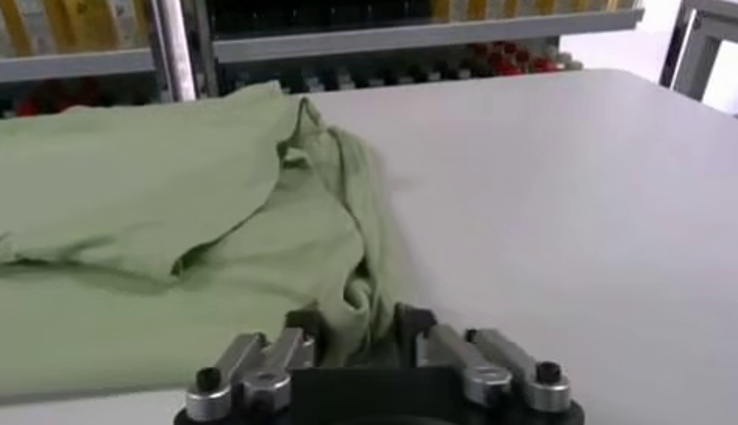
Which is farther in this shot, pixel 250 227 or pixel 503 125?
pixel 503 125

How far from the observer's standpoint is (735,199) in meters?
0.346

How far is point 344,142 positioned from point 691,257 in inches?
8.65

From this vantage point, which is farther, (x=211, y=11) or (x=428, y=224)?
(x=211, y=11)

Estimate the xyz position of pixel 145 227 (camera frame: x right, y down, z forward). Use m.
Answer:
(-0.124, 0.008, 0.283)

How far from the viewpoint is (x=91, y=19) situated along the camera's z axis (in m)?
0.890

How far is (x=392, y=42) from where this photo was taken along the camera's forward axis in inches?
39.44

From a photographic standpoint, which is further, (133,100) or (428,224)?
(133,100)

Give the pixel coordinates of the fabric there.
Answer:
(351,316)

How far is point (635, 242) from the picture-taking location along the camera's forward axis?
0.305 metres

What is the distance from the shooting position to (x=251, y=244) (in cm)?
27.3

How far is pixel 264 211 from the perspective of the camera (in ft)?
0.982

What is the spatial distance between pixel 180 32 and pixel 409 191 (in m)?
0.634

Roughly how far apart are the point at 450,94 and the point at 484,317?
0.964 ft

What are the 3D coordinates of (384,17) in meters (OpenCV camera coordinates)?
(0.030, -0.381, 1.015)

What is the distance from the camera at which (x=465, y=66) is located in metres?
1.254

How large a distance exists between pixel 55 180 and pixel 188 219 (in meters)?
0.113

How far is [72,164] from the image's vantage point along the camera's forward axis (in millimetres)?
347
